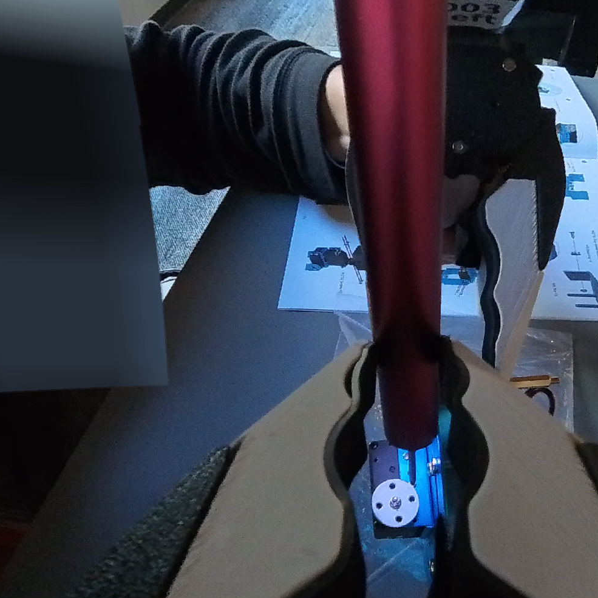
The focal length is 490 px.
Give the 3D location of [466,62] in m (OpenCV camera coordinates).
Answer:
(0.076, -0.102, 0.228)

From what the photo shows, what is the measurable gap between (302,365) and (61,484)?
15.9cm

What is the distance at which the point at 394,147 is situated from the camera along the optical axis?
0.331 ft

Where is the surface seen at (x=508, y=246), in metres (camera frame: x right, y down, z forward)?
(0.093, -0.023, 0.211)

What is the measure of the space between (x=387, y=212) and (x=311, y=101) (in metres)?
0.299

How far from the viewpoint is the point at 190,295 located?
1.342ft

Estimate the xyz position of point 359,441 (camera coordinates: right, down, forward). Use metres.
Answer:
(0.013, 0.031, 0.102)

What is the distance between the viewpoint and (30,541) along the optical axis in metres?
0.289

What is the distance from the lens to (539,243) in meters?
0.209

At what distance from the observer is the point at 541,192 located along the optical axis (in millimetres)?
214

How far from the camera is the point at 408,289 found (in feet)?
0.391

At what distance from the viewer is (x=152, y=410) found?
339mm

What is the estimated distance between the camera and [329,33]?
259.1 centimetres

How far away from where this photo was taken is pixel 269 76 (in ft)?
1.338
